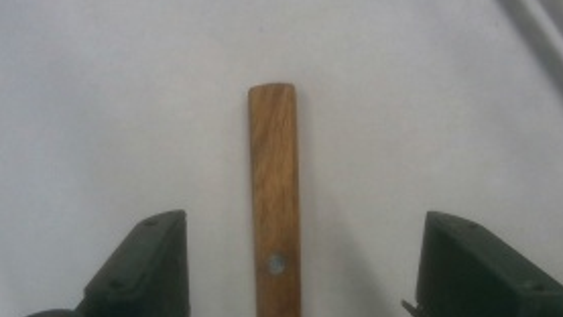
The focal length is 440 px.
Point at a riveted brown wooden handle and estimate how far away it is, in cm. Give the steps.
Pixel: (271, 96)
Edges: (256, 237), (300, 236)
Apparent size = √((300 − 256)² + (237 − 236)²) = 44 px
Real size ≈ 1.4 cm
Distance = focal length × real size / apparent size = 440 × 1.4 / 44 = 14.0 cm
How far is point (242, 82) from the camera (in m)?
0.16
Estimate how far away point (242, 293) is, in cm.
14.9
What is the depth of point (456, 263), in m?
0.09
